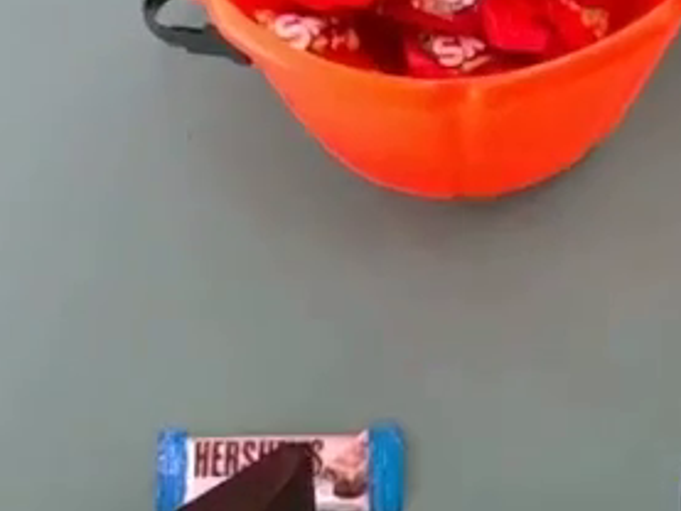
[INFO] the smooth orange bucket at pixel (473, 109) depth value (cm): 20
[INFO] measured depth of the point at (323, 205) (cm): 34
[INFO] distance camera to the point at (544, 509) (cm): 29
